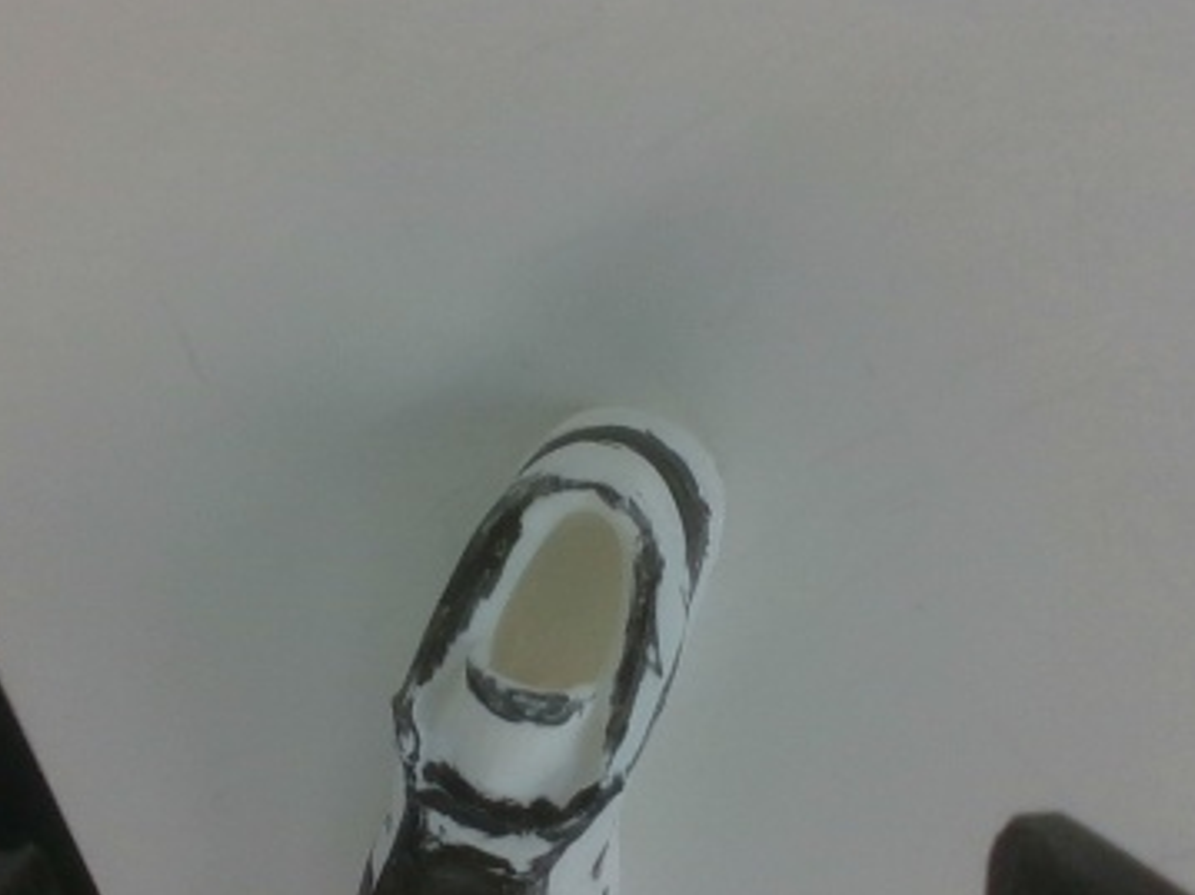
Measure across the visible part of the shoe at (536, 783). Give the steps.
True span ≈ 4.1 cm
Edges: (399, 747), (617, 805)
Span in pixels = sqrt((617 - 399)^2 + (805 - 747)^2) = 226 px
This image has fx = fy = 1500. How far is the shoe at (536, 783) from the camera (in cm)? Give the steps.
Depth = focal length * true span / span in pixels = 1500 * 4.1 / 226 = 27.2 cm
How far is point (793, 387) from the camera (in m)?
0.323
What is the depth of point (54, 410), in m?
0.367
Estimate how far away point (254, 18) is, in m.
0.350
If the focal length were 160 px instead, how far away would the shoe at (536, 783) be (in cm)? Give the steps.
Depth = focal length * true span / span in pixels = 160 * 4.1 / 226 = 2.9 cm
